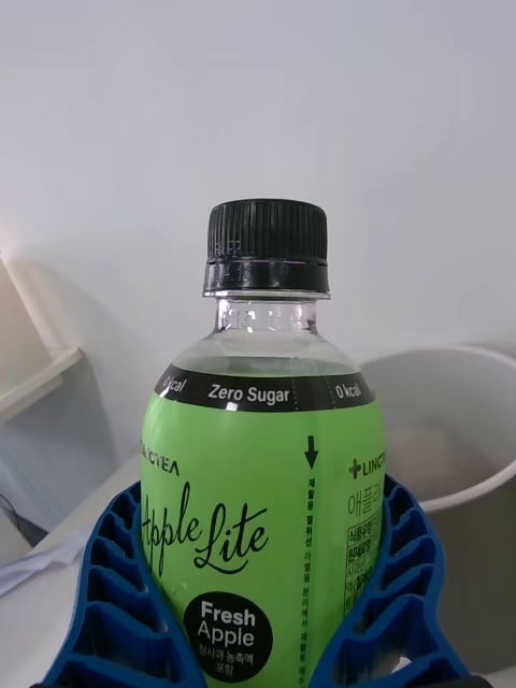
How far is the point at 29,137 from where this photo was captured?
52.3cm

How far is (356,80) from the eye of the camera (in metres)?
0.33

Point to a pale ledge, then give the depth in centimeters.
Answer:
[32,375], 69.9 centimeters

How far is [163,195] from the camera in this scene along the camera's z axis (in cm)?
47.3

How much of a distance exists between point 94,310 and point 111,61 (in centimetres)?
32.0

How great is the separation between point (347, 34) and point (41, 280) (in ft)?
1.74

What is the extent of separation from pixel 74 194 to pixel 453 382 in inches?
19.33

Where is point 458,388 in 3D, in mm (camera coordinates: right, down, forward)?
(181, 39, 377)

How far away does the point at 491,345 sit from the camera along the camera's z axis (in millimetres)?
377

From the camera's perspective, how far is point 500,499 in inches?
9.68

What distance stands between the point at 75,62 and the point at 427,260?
0.42 m

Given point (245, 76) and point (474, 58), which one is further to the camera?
point (245, 76)

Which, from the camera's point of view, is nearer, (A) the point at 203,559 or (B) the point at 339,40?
(A) the point at 203,559

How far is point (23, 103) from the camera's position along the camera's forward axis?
1.655 ft

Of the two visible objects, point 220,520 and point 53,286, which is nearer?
point 220,520

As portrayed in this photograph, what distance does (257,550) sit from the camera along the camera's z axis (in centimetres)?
9.1

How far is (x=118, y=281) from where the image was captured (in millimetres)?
570

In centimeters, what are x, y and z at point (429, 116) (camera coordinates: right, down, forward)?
(13.1, -17.3, 31.7)
